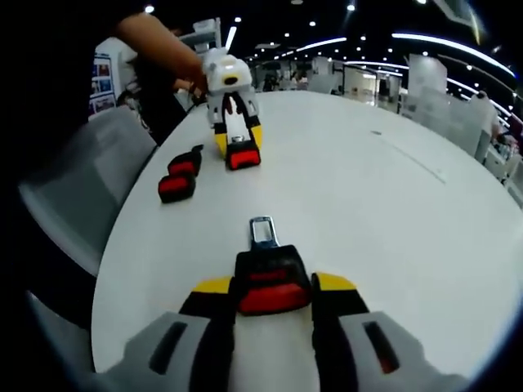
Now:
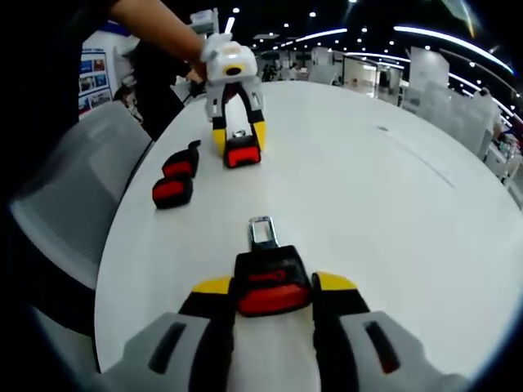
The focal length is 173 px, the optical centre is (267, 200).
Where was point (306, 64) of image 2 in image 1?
[306, 74]
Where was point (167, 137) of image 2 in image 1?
[172, 142]
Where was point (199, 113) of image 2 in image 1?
[202, 121]
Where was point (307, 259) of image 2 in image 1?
[301, 245]
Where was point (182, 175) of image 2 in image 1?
[186, 173]
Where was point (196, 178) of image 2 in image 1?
[199, 177]
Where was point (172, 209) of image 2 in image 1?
[177, 204]
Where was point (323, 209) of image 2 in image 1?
[316, 203]
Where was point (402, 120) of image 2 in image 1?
[399, 125]
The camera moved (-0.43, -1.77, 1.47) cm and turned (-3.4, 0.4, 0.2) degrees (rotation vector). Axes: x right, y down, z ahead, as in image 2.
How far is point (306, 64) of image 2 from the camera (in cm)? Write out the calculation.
In image 1: (306, 74)
Lens distortion: too large to triangulate
Estimated depth ≈ 436.4 cm
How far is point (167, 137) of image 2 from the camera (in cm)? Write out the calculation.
In image 1: (172, 142)
Lens distortion: too large to triangulate
Estimated depth ≈ 42.1 cm
